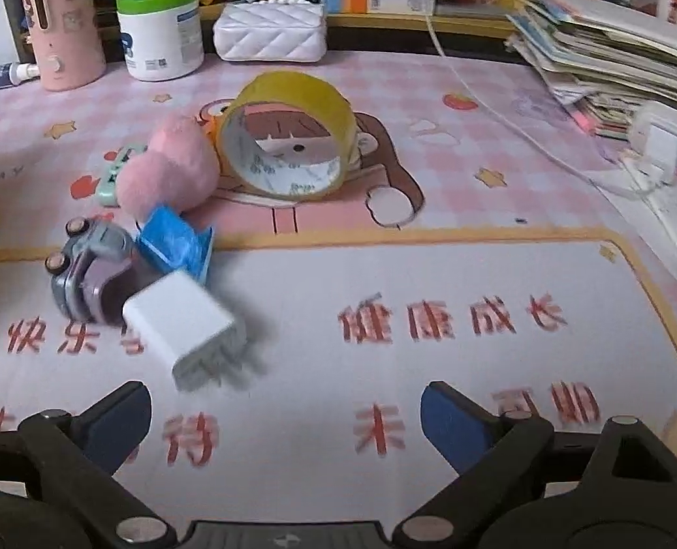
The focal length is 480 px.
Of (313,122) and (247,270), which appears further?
(313,122)

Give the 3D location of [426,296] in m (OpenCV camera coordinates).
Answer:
(0.051, 0.013, 0.280)

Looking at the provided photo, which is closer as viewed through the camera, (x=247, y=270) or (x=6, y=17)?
(x=247, y=270)

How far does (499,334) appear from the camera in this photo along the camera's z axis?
0.859 ft

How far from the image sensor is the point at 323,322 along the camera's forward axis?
262 millimetres

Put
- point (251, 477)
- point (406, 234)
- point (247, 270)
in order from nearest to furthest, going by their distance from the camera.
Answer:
point (251, 477) < point (247, 270) < point (406, 234)

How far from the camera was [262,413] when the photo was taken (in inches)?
8.71

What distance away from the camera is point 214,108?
1.422 ft

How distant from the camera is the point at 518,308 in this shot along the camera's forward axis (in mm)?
277

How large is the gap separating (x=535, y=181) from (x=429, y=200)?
10.3cm

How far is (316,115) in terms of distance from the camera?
284 mm

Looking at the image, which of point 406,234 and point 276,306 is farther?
point 406,234

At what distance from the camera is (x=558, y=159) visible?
15.51 inches

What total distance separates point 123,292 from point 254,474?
0.123 metres

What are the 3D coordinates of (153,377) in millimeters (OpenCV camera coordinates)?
(-93, 53, 230)

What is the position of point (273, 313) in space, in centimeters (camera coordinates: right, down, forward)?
(-3.6, 2.1, 26.5)

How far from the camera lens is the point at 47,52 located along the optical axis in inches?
17.31

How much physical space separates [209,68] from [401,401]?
0.438m

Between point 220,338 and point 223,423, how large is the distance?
0.041 m

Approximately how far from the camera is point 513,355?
0.252 metres

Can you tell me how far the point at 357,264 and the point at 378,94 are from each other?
0.247 m

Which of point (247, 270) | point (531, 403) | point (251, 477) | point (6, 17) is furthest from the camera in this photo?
point (6, 17)

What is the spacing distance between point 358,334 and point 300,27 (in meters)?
0.367
